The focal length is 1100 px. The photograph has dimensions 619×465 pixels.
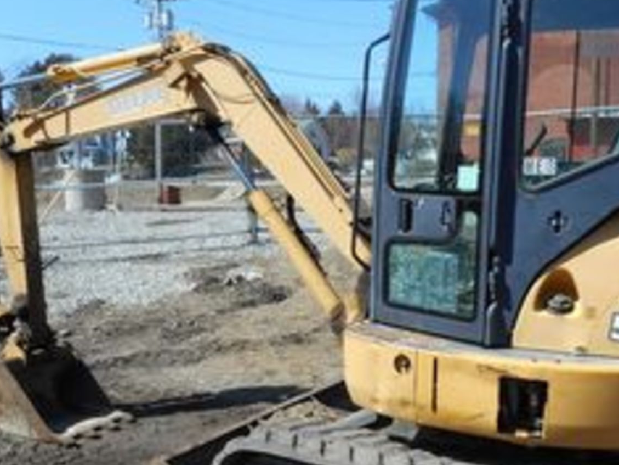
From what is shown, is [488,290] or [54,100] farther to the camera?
[54,100]

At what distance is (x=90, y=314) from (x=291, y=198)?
5598 millimetres

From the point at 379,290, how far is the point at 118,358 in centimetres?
490

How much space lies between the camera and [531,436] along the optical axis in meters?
4.38

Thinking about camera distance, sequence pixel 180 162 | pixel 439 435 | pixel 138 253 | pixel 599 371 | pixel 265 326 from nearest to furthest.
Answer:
pixel 599 371 < pixel 439 435 < pixel 265 326 < pixel 138 253 < pixel 180 162

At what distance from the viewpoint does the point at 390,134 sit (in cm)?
483

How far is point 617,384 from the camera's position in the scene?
4151 mm

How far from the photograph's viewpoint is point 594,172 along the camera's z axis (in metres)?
4.27

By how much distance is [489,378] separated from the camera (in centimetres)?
437

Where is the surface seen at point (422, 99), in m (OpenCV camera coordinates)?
(0.49, -0.58, 4.77)

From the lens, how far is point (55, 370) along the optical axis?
24.1ft

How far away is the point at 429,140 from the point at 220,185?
72.4 ft

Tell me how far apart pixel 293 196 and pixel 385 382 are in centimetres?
173

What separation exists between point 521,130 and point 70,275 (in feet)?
33.0

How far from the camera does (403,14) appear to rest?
4.78 metres

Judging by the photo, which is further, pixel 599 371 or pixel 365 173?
pixel 365 173

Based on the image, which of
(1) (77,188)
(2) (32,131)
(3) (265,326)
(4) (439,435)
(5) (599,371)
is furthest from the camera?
(1) (77,188)

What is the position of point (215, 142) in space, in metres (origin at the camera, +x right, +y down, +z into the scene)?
(-0.56, -0.54, 6.67)

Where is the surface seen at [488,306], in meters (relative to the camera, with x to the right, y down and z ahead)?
(0.74, 0.30, 4.49)

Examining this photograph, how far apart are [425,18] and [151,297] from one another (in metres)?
7.73

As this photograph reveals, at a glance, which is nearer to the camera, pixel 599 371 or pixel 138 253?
pixel 599 371

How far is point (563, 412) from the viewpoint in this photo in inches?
167

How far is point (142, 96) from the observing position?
661 cm
